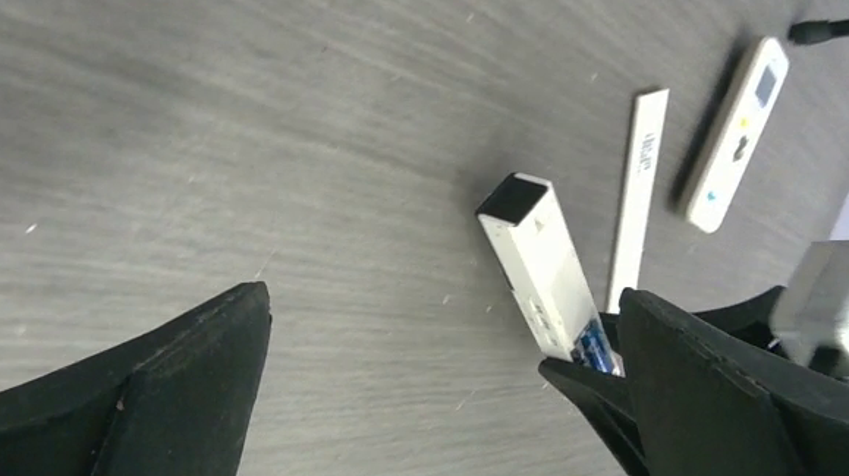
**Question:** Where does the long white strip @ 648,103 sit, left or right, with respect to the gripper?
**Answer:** Right, as far as I can tell.

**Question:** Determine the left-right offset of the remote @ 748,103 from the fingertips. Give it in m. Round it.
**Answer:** Roughly 0.20 metres right for the remote @ 748,103.

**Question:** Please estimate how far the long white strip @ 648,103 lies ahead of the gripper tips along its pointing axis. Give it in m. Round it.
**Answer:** Roughly 0.20 metres ahead of the tips.

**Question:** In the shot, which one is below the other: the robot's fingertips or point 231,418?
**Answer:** Point 231,418 appears below the robot's fingertips in the shot.

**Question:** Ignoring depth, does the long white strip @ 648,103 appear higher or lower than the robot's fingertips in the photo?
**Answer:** The long white strip @ 648,103 is higher in the photo.

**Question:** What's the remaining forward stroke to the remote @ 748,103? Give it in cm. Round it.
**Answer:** It's 24 centimetres.

